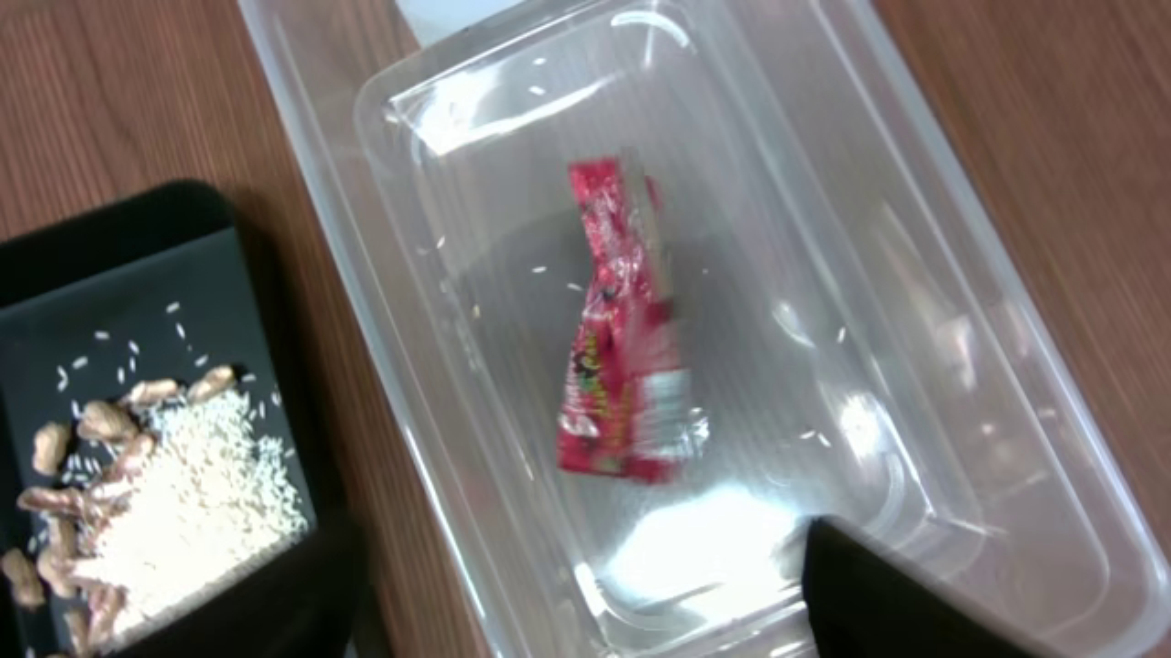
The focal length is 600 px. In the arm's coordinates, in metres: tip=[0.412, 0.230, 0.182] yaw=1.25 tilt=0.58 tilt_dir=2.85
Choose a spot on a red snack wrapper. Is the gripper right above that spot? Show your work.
Red snack wrapper: at (624, 408)
Going straight down, the gripper lands at: (590, 465)
Error right in the picture: about 0.012 m
Error up in the picture: about 0.021 m
Picture right, in the arm's axes = (cos(yaw), sin(yaw)) = (cos(1.25), sin(1.25)) = (0.315, 0.949)
Picture up, in the arm's axes = (-sin(yaw), cos(yaw)) = (-0.949, 0.315)
Move = error right * picture right + error up * picture up = 0.012 * (0.315, 0.949) + 0.021 * (-0.949, 0.315) = (-0.016, 0.018) m
Target = tip + move = (0.412, 0.230) + (-0.016, 0.018) = (0.396, 0.248) m
Distance to move = sqrt((-0.016)^2 + 0.018^2) = 0.024 m
Lined up (within 0.02 m)? 0.024 >= 0.02, so no
